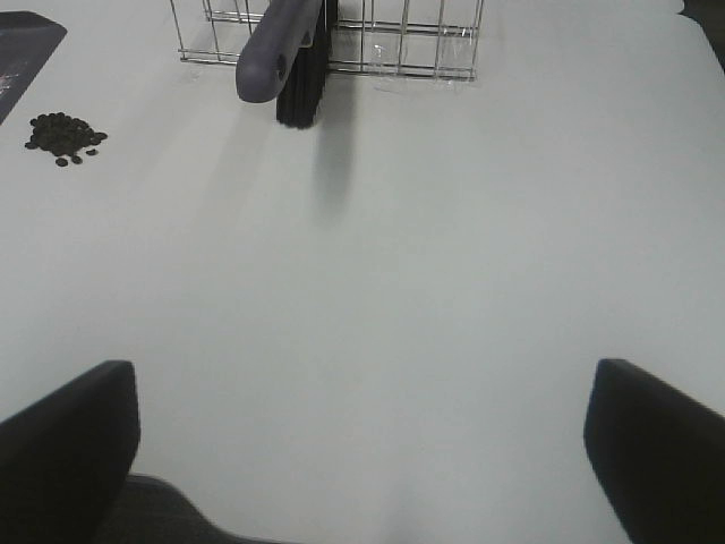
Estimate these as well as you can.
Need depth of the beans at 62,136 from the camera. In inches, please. The beans at 62,136 sits about 20.3 inches away.
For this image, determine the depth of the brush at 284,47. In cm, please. It's about 36.8 centimeters away.
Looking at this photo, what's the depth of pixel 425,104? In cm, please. The camera is 54.7 centimeters from pixel 425,104.
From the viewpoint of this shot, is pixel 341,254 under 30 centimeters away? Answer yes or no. No.
